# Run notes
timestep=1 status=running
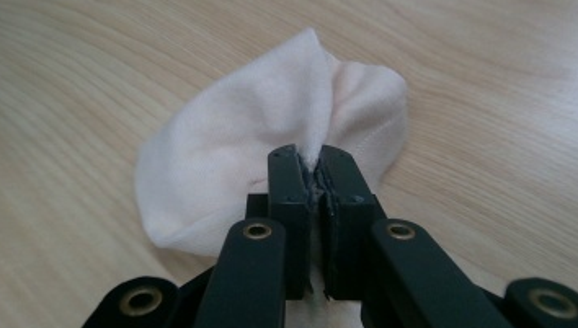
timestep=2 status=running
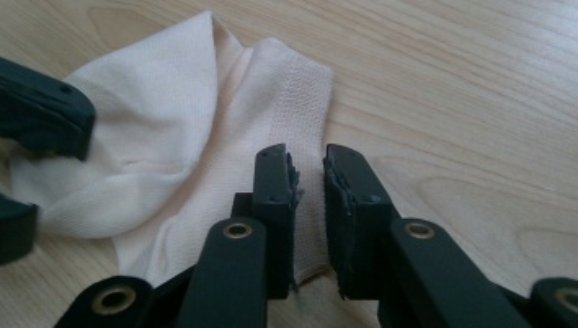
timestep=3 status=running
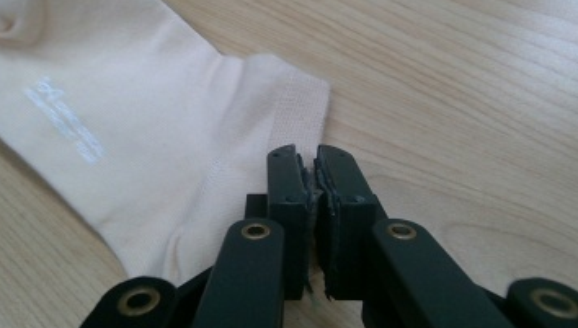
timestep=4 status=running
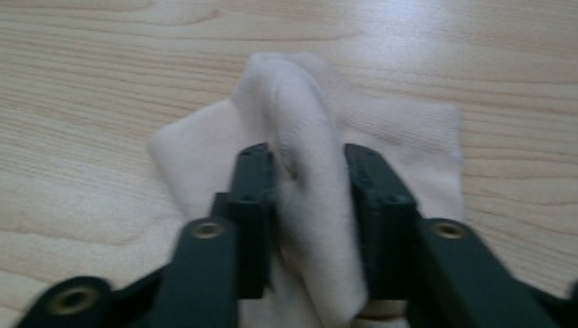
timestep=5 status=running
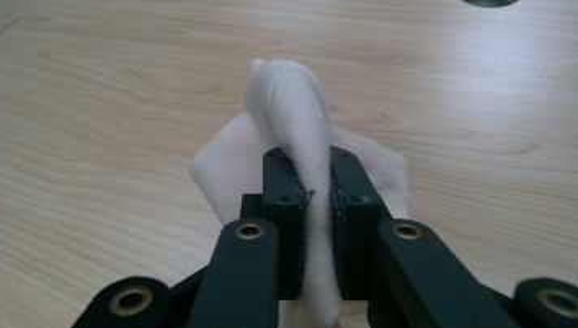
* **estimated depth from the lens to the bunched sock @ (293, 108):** 9.6 centimeters.
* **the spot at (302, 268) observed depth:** 8.3 centimeters.
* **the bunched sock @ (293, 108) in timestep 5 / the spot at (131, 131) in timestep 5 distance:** 19.8 centimeters.
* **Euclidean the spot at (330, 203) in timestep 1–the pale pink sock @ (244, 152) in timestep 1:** 3.6 centimeters.
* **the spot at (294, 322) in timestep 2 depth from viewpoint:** 9.8 centimeters.
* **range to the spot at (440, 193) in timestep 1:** 13.1 centimeters.
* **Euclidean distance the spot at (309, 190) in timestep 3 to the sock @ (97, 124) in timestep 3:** 7.9 centimeters.
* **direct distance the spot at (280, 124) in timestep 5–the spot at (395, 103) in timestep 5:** 16.1 centimeters.
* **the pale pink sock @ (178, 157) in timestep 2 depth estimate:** 9.7 centimeters.
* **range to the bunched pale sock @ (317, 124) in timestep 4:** 9.5 centimeters.
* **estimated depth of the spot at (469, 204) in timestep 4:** 10.9 centimeters.
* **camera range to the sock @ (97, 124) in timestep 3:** 11.7 centimeters.
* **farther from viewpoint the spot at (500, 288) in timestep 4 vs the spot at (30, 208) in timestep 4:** The spot at (30, 208) in timestep 4.
